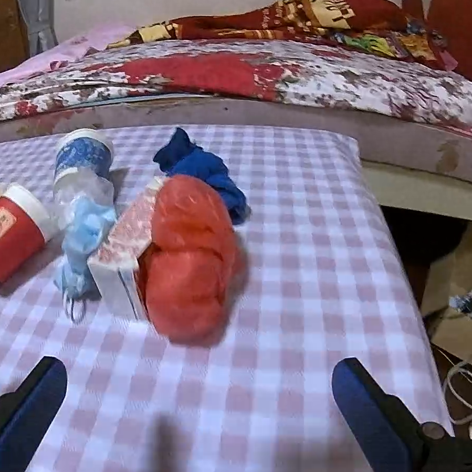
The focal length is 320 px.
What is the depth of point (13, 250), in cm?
23.5
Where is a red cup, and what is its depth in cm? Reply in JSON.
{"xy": [15, 229], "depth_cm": 23.4}
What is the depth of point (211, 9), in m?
1.409
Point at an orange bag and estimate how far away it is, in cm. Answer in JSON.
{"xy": [190, 264], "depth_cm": 18.1}
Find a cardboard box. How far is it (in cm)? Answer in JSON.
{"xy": [464, 262], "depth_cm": 67.1}
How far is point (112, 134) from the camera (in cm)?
47.7
